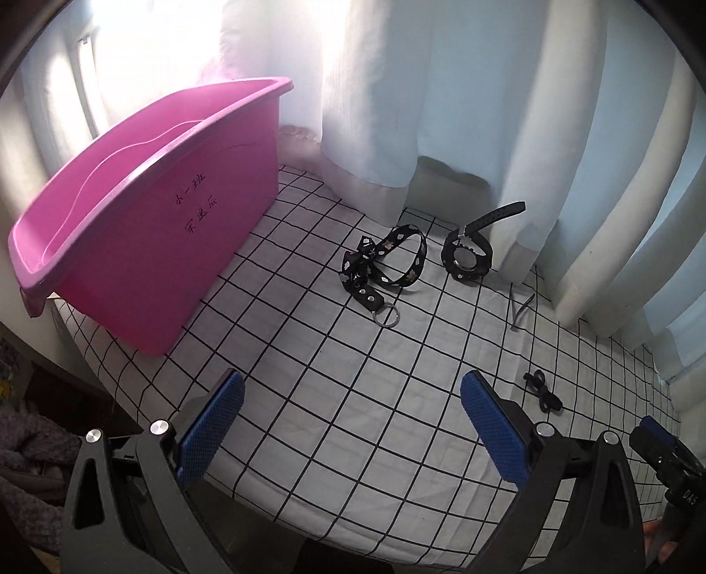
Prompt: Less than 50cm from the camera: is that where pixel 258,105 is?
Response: Yes.

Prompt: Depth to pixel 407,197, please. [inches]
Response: The estimated depth of pixel 407,197 from the camera is 15.6in.

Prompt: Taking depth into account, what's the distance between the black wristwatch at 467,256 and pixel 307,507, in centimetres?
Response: A straight line from the black wristwatch at 467,256 to pixel 307,507 would be 34.3cm long.

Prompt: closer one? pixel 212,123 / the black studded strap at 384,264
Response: Looking at pixel 212,123 and the black studded strap at 384,264, what sits nearer the lens is pixel 212,123.

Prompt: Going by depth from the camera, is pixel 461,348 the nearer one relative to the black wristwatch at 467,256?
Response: Yes.

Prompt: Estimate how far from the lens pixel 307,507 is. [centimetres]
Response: The distance between the lens and pixel 307,507 is 18.4cm.

